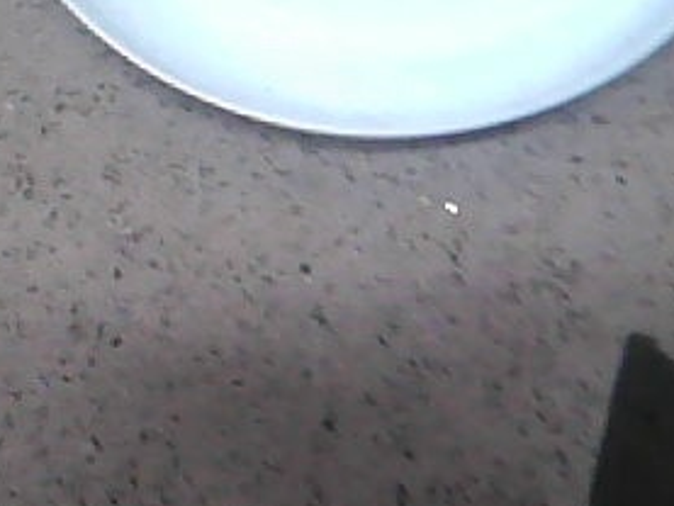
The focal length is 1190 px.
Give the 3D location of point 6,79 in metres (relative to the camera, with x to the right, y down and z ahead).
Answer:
(-0.079, -0.041, 0.278)

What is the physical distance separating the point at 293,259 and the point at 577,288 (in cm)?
6.1

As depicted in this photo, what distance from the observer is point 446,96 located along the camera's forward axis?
0.27 meters

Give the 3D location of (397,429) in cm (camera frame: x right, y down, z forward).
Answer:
(1.2, 3.6, 25.0)

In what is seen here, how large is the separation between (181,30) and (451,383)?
10.2cm

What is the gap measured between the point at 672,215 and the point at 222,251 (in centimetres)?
9.9

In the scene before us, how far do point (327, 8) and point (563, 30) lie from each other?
0.06 meters

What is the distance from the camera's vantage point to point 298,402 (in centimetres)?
25.2

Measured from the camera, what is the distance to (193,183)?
269mm

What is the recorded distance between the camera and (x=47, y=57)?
28.0 cm

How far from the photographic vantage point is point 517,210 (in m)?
0.27

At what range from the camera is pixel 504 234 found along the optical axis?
26.6 centimetres

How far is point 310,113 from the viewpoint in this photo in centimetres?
26.7

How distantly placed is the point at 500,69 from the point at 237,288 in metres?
0.08

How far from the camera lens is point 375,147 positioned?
0.895 ft

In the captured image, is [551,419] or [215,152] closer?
[551,419]

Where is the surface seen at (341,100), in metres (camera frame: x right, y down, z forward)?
(0.001, -0.035, 0.271)

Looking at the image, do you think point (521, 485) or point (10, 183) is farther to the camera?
point (10, 183)

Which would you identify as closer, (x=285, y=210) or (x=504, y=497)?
(x=504, y=497)

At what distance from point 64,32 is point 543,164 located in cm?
11.8

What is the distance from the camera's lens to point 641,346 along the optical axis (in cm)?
11.8
